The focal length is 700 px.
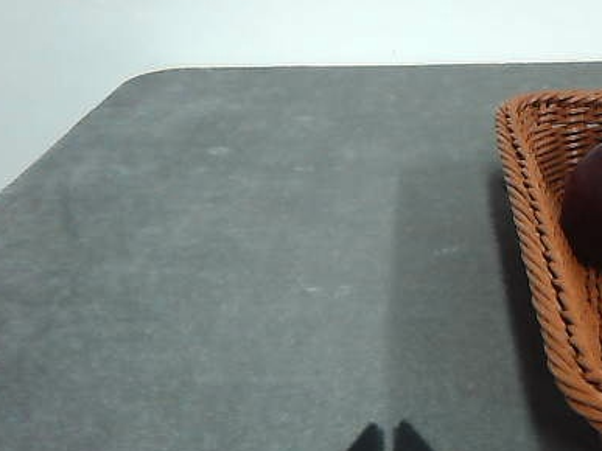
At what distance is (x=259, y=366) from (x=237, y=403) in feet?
0.08

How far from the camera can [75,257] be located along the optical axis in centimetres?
41.8

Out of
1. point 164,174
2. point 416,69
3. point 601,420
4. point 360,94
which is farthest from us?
point 416,69

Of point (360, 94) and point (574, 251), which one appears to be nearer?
point (574, 251)

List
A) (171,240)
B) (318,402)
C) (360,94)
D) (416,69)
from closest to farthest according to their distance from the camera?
(318,402) → (171,240) → (360,94) → (416,69)

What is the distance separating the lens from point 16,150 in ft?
2.60

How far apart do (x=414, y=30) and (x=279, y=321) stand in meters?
0.42

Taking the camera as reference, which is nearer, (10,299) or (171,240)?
(10,299)

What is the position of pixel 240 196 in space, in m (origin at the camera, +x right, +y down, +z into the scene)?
(-0.039, -0.018, 0.472)

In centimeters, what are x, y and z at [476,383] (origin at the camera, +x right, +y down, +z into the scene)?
(7.5, 6.8, 29.3)

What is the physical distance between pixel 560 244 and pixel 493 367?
6.5cm

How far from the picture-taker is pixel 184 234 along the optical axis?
0.43 meters

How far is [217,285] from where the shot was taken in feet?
1.25

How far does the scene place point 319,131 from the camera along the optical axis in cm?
56.6

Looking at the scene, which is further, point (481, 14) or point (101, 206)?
point (481, 14)

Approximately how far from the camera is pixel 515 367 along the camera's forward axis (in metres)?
0.30

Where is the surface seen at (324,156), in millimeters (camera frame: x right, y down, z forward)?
(17, -50, 519)

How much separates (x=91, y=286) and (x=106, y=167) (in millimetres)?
160

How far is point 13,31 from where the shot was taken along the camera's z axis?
2.400 ft

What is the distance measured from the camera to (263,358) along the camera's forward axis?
323 mm

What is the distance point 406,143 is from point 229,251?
185 mm

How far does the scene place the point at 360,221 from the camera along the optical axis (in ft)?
1.41

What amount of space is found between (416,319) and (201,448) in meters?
0.12
